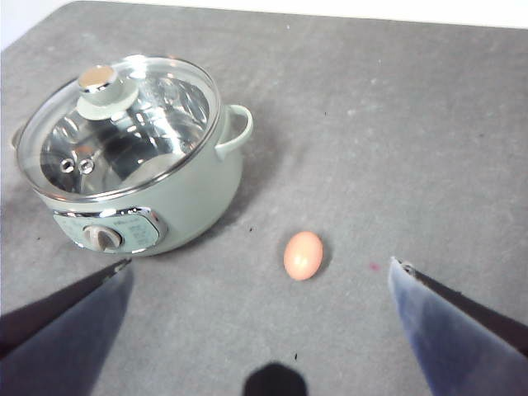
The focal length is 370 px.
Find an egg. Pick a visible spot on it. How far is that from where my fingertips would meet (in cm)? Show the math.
Where the fingertips would meet: pixel (270, 268), depth ≈ 13.4 cm
Egg: pixel (303, 255), depth ≈ 41.0 cm
Ahead = object depth − fingertip depth = 41.0 − 13.4 = 27.6 cm
Right of the fingertips ≈ 3.6 cm
Down from the fingertips ≈ 3.9 cm
Total distance = √(ahead² + right² + down²) = √(27.6² + 3.6² + 3.9²) = 28.1 cm
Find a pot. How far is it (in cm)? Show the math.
Pixel: (194, 202)
Opposite edges: (53, 216), (219, 97)
Span in the image = √((219 − 53)² + (216 − 97)²) = 204 px
Physical span ≈ 22.4 cm
Distance = focal length × physical span ÷ span in the image = 370 × 22.4 ÷ 204 = 40.6 cm
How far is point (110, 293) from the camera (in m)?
0.107
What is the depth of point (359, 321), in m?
0.394
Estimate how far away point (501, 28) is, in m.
0.652
